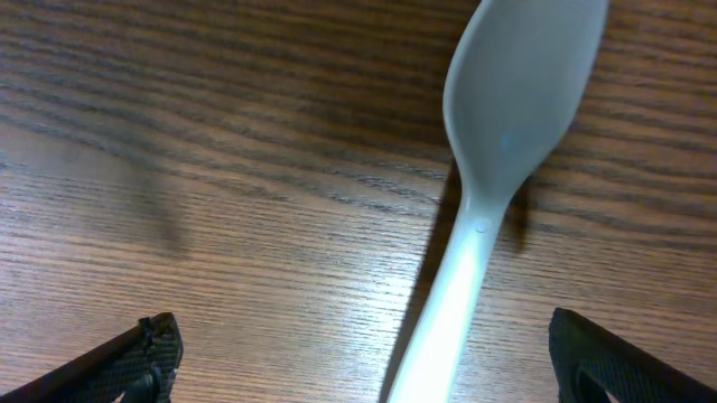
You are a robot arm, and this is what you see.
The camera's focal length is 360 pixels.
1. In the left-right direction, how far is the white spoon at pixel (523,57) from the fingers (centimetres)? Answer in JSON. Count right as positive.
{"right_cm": 3.9}
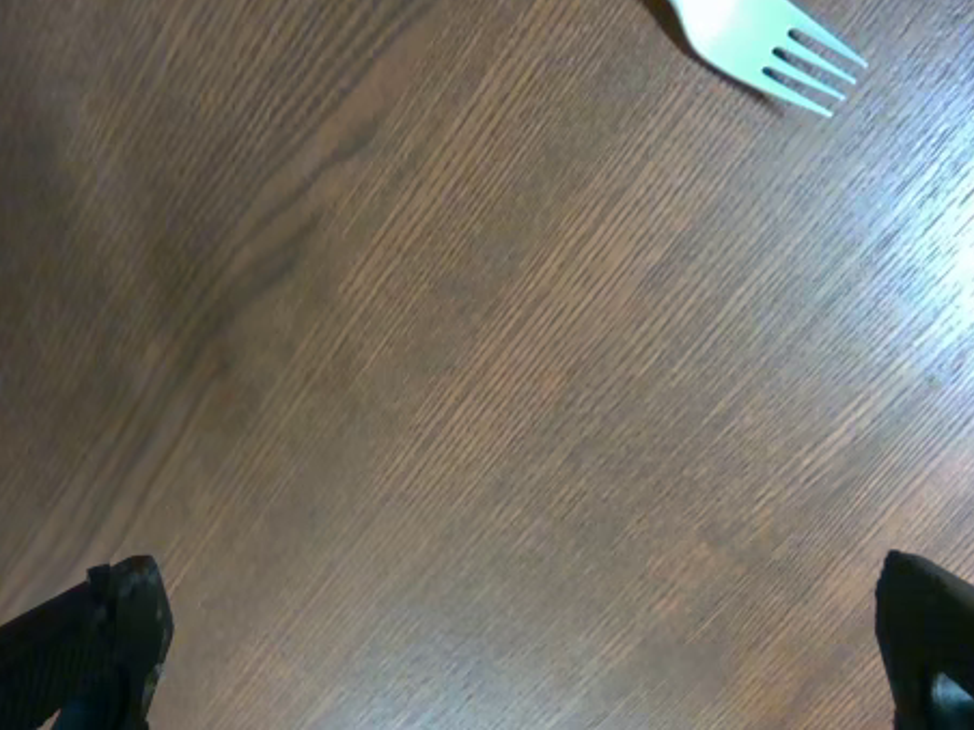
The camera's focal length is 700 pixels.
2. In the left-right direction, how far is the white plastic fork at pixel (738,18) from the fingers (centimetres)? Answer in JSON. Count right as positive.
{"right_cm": 6.7}
